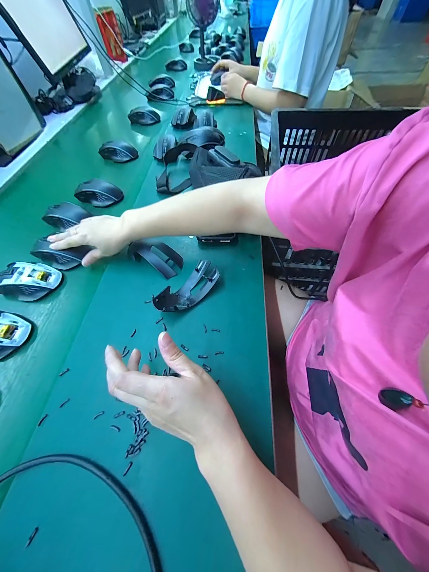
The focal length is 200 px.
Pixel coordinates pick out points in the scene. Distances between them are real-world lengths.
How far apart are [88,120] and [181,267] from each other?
3.625 ft

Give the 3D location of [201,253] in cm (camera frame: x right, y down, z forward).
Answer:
(-2.6, -6.4, 39.2)

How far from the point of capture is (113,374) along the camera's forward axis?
0.183 m

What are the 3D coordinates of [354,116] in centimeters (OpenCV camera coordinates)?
(38.7, -46.9, 55.3)

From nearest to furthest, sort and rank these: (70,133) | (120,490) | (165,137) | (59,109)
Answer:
(120,490)
(165,137)
(59,109)
(70,133)

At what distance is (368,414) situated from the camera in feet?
0.603

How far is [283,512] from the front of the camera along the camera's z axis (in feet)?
0.581

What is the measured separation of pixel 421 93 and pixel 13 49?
7.035ft

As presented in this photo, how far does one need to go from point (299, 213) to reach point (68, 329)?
382 mm

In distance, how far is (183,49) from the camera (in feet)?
4.107

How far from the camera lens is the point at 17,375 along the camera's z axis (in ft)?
0.975

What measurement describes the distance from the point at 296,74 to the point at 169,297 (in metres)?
0.757

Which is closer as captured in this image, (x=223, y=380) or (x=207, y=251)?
(x=223, y=380)

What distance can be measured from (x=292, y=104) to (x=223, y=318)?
81.1cm

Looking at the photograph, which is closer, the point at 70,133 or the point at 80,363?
the point at 80,363

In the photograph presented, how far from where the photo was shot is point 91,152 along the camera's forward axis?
102.5 centimetres

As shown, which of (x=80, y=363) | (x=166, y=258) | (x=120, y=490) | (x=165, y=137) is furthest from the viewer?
(x=165, y=137)

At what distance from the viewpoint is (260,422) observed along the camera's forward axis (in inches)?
9.54

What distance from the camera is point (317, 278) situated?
520mm

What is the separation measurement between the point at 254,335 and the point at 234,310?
0.051 m

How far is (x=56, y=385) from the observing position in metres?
0.281

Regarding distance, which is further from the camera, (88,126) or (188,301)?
(88,126)

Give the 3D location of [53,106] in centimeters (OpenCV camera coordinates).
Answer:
(-66.3, -73.8, 82.2)
